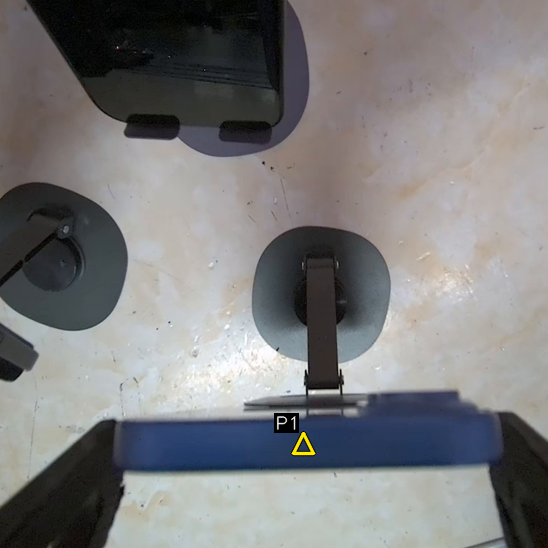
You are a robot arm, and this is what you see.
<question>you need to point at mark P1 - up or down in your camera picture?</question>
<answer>up</answer>
